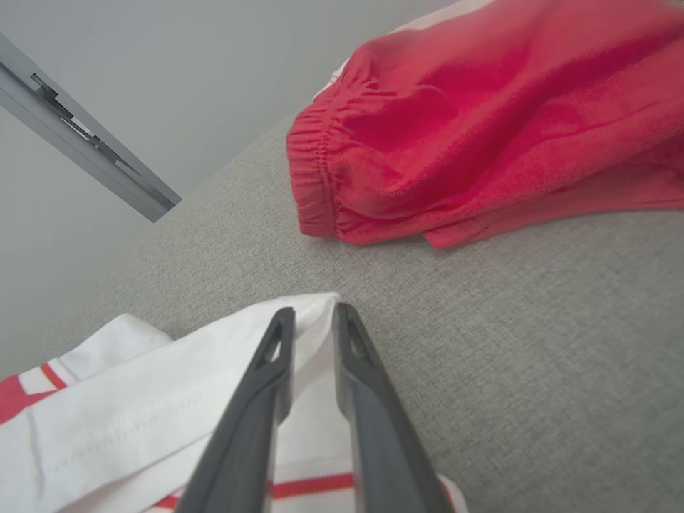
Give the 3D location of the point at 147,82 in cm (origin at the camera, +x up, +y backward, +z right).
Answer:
(24.7, -49.0, -27.6)

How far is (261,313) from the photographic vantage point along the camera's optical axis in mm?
120

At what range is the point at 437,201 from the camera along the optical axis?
14.1 cm

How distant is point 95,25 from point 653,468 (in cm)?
62.7

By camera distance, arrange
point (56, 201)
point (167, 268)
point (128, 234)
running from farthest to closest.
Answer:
point (128, 234), point (56, 201), point (167, 268)

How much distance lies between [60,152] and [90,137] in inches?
1.83

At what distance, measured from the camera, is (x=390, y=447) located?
0.060 metres

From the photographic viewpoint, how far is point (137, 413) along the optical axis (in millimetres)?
102

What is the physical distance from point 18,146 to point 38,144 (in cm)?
2.5

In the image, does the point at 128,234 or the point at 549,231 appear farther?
the point at 128,234

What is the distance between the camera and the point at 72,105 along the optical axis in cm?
47.0

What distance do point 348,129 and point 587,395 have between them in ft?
0.389

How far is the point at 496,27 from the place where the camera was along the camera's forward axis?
181mm

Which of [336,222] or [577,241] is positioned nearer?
[577,241]

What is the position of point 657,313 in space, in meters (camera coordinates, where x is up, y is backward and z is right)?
(-0.017, -0.111, 0.095)

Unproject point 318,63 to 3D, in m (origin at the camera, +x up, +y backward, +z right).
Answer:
(0.297, -0.563, -0.039)

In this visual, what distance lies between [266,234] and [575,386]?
168 mm

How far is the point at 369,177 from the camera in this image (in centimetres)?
13.1

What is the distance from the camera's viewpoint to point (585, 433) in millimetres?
100

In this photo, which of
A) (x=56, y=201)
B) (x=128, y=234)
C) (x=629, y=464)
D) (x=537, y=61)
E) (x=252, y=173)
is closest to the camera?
(x=629, y=464)

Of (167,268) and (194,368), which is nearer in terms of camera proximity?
(194,368)

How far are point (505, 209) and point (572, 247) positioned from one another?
0.087 feet

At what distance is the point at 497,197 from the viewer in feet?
0.429
